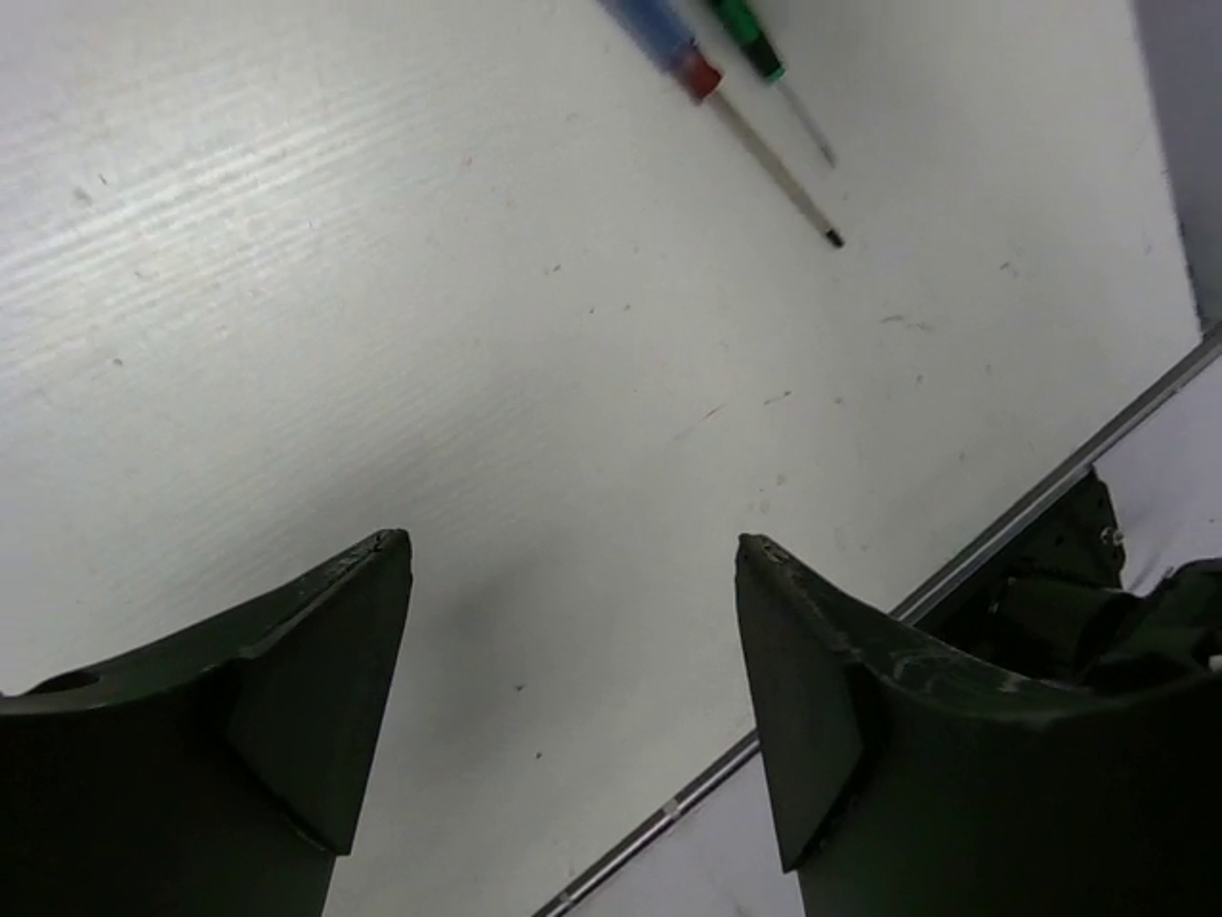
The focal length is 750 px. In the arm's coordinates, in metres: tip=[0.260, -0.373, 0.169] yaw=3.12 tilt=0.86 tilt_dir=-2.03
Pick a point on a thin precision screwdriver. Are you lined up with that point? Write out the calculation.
Thin precision screwdriver: at (673, 42)
Spot straight below the gripper: (404, 461)
Error right in the image ≈ 0.110 m
Error up in the image ≈ 0.167 m
Image right, in the arm's axes = (cos(yaw), sin(yaw)) = (cos(3.12), sin(3.12)) = (-1.000, 0.022)
Image up, in the arm's axes = (-sin(yaw), cos(yaw)) = (-0.022, -1.000)
Move = error right * image right + error up * image up = 0.110 * (-1.000, 0.022) + 0.167 * (-0.022, -1.000) = (-0.114, -0.165) m
New position = tip + move = (0.260, -0.373) + (-0.114, -0.165) = (0.146, -0.538) m
Length of the move = sqrt((-0.114)^2 + (-0.165)^2) = 0.201 m
Lined up (within 0.02 m)? 0.201 >= 0.02, so no
